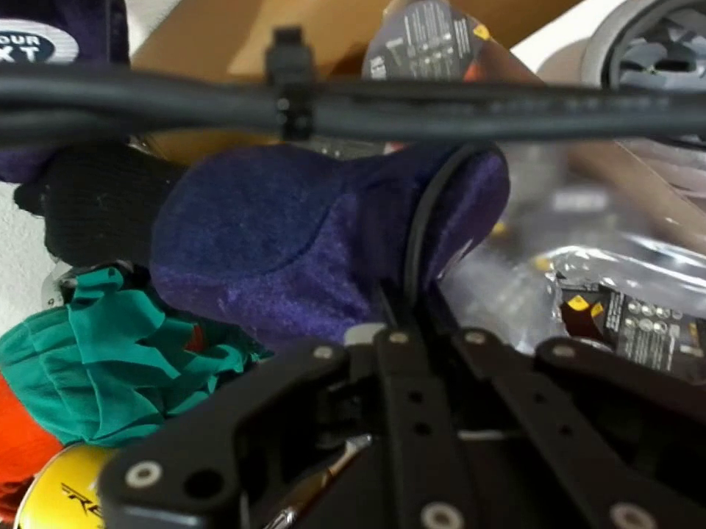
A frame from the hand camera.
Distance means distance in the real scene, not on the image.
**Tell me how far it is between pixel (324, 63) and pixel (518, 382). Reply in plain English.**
It comes to 51.5 cm.

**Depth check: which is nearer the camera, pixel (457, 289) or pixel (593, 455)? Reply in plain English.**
Pixel (593, 455), it seems.

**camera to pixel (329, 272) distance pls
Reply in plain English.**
Looks like 17.0 cm.

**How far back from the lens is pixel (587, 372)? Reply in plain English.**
Pixel (587, 372) sits about 11.9 cm away.

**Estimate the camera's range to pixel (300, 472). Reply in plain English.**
Its depth is about 11.8 cm.

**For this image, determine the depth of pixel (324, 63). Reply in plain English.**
56.3 cm.

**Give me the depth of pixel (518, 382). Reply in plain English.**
Roughly 10.7 cm.

